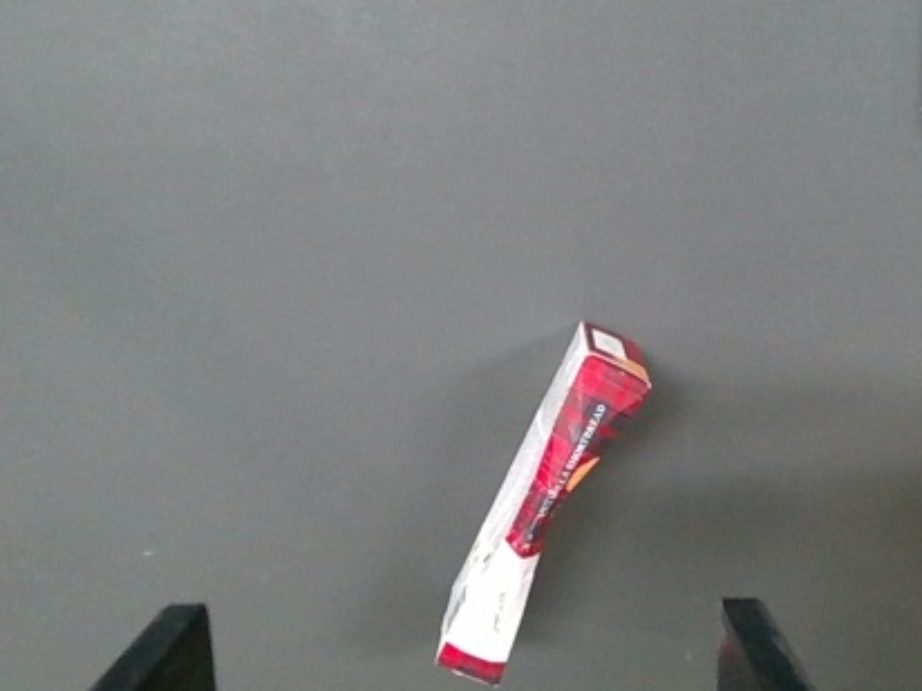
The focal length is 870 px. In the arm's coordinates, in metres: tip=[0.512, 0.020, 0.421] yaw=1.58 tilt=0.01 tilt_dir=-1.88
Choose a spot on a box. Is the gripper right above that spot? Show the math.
Box: at (547, 499)
Where the gripper would land: (506, 307)
Error right in the image ~ 0.024 m
Error up in the image ~ -0.093 m
Image right, in the arm's axes = (cos(yaw), sin(yaw)) = (cos(1.58), sin(1.58)) = (-0.009, 1.000)
Image up, in the arm's axes = (-sin(yaw), cos(yaw)) = (-1.000, -0.009)
Move = error right * image right + error up * image up = 0.024 * (-0.009, 1.000) + (-0.093) * (-1.000, -0.009) = (0.093, 0.025) m
New position = tip + move = (0.512, 0.020) + (0.093, 0.025) = (0.605, 0.045) m
Distance to move = sqrt(0.093**2 + 0.025**2) = 0.096 m
Lined up (within 0.02 m)? 0.096 >= 0.02, so no
